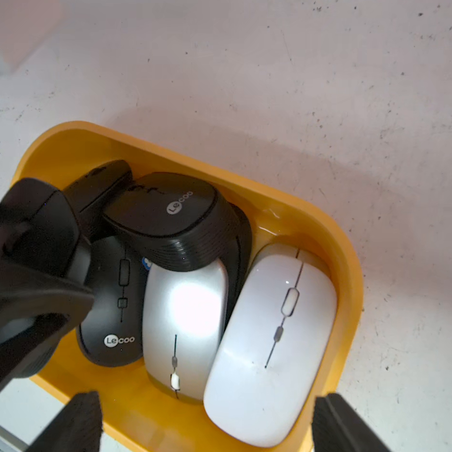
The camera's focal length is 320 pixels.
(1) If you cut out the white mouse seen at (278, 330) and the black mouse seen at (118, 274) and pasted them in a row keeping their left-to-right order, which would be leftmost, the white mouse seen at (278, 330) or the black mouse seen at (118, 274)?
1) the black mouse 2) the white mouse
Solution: 1
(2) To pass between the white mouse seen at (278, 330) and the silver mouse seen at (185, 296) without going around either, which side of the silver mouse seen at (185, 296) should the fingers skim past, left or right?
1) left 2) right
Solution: 2
